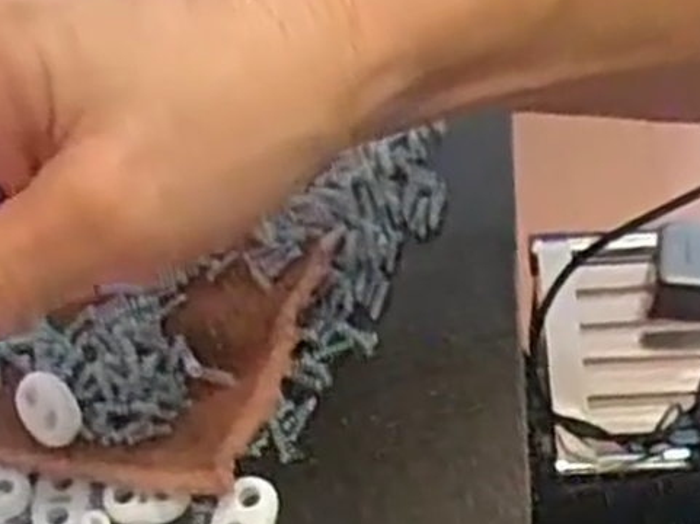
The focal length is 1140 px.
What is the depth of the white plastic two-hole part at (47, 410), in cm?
30.1
